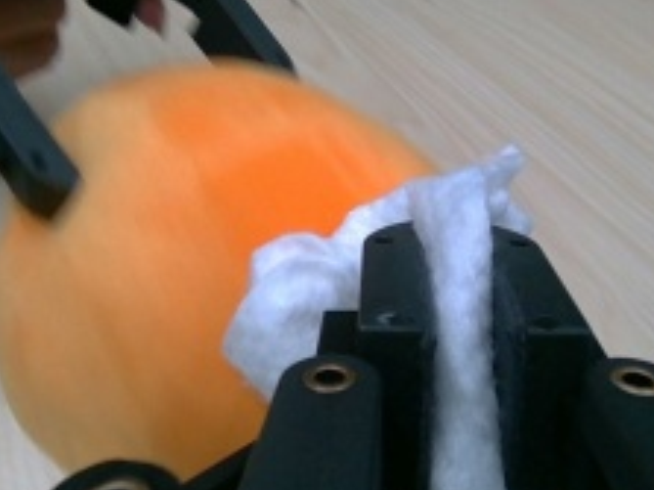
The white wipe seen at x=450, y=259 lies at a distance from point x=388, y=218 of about 0.7 in.
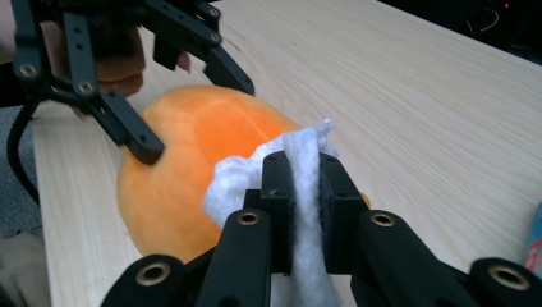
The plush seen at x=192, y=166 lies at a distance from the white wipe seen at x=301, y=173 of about 1.8 in.
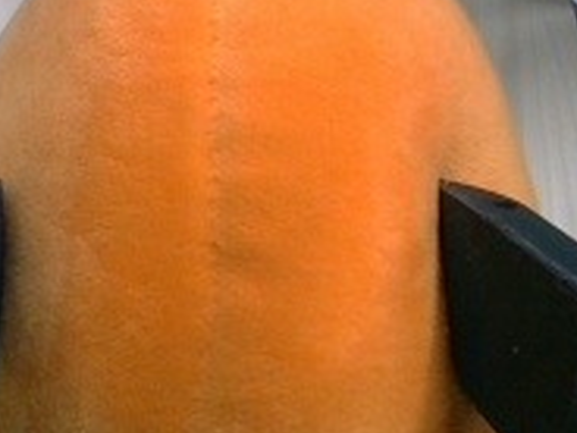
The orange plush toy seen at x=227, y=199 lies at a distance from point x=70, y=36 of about 1.2 in.
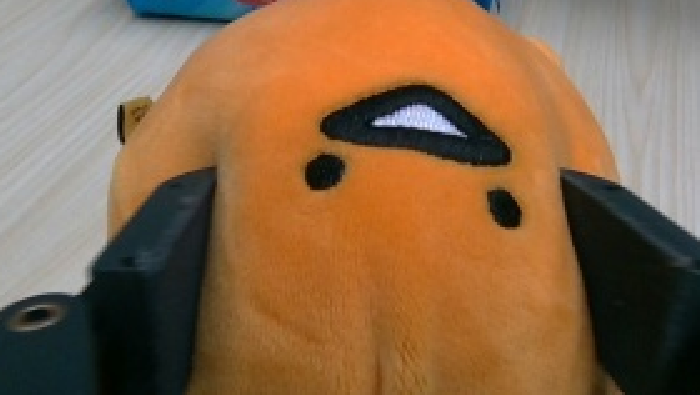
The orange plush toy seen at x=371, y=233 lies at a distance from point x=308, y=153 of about 0.6 in.
